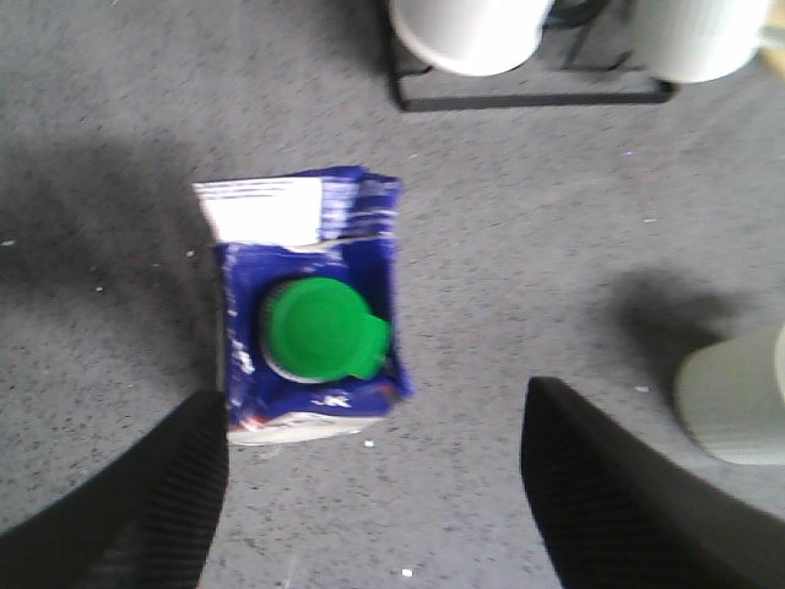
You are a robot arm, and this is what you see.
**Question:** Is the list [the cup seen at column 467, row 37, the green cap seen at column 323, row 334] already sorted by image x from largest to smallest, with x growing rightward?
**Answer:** yes

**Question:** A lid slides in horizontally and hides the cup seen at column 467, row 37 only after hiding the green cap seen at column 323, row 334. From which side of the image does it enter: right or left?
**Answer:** left

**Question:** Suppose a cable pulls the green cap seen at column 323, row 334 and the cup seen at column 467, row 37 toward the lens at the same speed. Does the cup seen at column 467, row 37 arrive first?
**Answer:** no

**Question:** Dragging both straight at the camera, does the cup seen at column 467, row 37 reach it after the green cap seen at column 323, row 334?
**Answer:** yes

